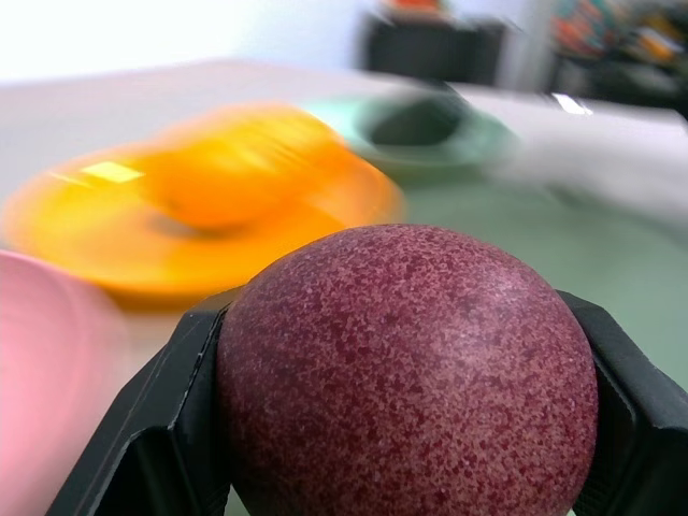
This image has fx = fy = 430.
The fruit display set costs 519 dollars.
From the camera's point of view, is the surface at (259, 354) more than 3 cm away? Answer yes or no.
Yes.

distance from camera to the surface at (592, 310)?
7.7 cm.

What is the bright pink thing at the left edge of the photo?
It looks like part of a pink bowl or dish.

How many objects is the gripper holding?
One

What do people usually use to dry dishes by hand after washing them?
A dish towel

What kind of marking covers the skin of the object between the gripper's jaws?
Speckles

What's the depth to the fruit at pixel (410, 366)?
5.8 cm.

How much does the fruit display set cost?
The fruit display set costs 519 dollars.

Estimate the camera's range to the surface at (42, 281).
16.9 cm.

